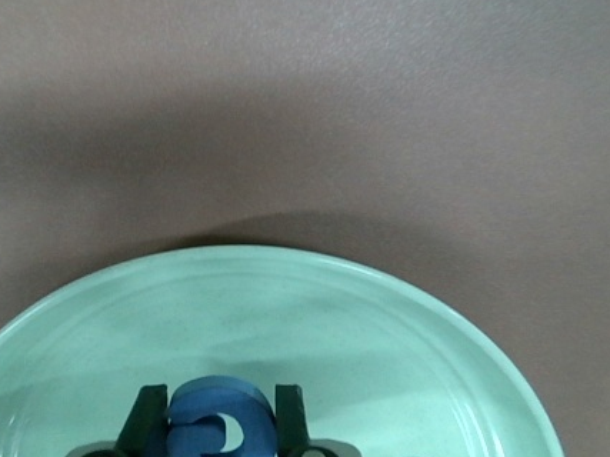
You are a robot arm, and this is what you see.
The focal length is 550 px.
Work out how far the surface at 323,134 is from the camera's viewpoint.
approximately 16.0 cm
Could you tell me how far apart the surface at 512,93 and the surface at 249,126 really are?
approximately 7.5 cm
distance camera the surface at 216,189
approximately 16.2 cm
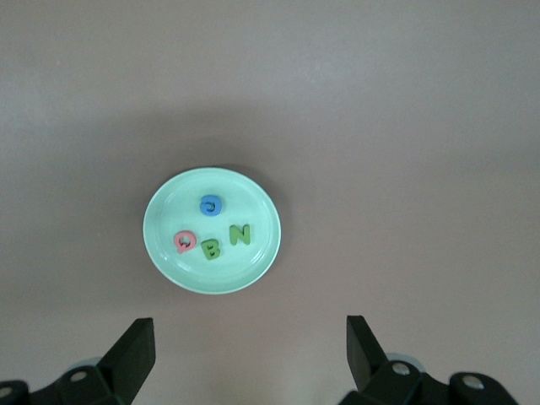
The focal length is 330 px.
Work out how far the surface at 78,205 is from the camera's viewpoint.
approximately 47.9 cm
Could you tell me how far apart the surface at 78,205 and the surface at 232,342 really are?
approximately 33.6 cm
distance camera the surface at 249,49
approximately 42.1 cm
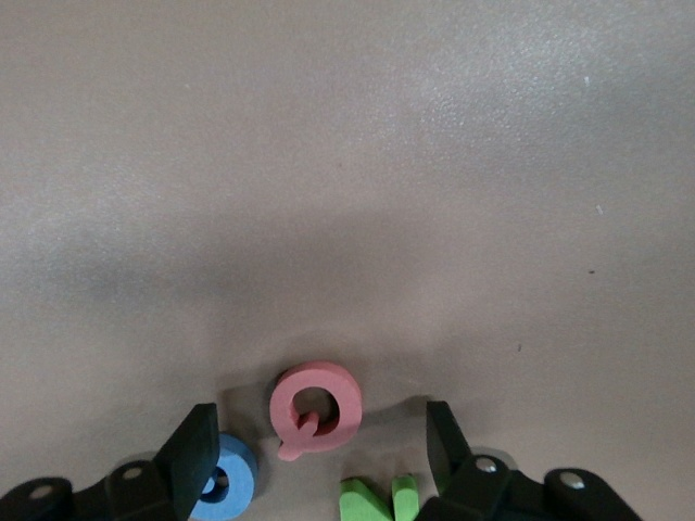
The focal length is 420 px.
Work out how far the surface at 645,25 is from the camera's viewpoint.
approximately 13.0 cm
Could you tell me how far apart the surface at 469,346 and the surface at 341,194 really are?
approximately 7.1 cm
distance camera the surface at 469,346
approximately 15.0 cm
